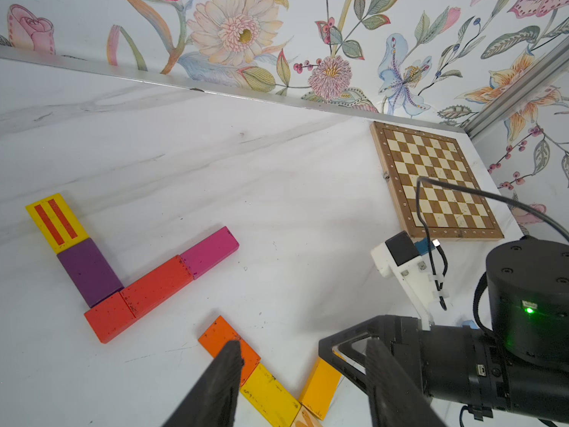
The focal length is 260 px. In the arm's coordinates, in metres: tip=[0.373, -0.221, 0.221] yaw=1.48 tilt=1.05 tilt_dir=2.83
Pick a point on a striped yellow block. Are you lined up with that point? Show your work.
Striped yellow block: pixel (56, 221)
Spot straight below the gripper: (232, 368)
Offset right in the image ~ -0.187 m
Offset up in the image ~ 0.116 m
Image right, in the arm's axes = (cos(yaw), sin(yaw)) = (cos(1.48), sin(1.48)) = (0.091, 0.996)
Image up, in the arm's axes = (-sin(yaw), cos(yaw)) = (-0.996, 0.091)
Move = offset right * image right + offset up * image up = -0.187 * (0.091, 0.996) + 0.116 * (-0.996, 0.091) = (-0.133, -0.176) m
Target = tip + move = (0.373, -0.221) + (-0.133, -0.176) = (0.240, -0.397) m
Length of the move = sqrt((-0.133)**2 + (-0.176)**2) = 0.221 m
Lined up (within 0.02 m)? 0.221 >= 0.02, so no
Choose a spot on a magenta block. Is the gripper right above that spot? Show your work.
Magenta block: pixel (210, 249)
Spot straight below the gripper: (232, 368)
Offset right in the image ~ -0.041 m
Offset up in the image ~ 0.109 m
Image right, in the arm's axes = (cos(yaw), sin(yaw)) = (cos(1.48), sin(1.48)) = (0.091, 0.996)
Image up, in the arm's axes = (-sin(yaw), cos(yaw)) = (-0.996, 0.091)
Move = offset right * image right + offset up * image up = -0.041 * (0.091, 0.996) + 0.109 * (-0.996, 0.091) = (-0.112, -0.031) m
Target = tip + move = (0.373, -0.221) + (-0.112, -0.031) = (0.261, -0.252) m
Length of the move = sqrt((-0.112)**2 + (-0.031)**2) = 0.116 m
Lined up (within 0.02 m)? 0.116 >= 0.02, so no
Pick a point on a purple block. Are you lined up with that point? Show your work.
Purple block: pixel (88, 270)
Spot straight below the gripper: (232, 368)
Offset right in the image ~ -0.145 m
Offset up in the image ~ 0.075 m
Image right, in the arm's axes = (cos(yaw), sin(yaw)) = (cos(1.48), sin(1.48)) = (0.091, 0.996)
Image up, in the arm's axes = (-sin(yaw), cos(yaw)) = (-0.996, 0.091)
Move = offset right * image right + offset up * image up = -0.145 * (0.091, 0.996) + 0.075 * (-0.996, 0.091) = (-0.088, -0.138) m
Target = tip + move = (0.373, -0.221) + (-0.088, -0.138) = (0.285, -0.359) m
Length of the move = sqrt((-0.088)**2 + (-0.138)**2) = 0.164 m
Lined up (within 0.02 m)? 0.164 >= 0.02, so no
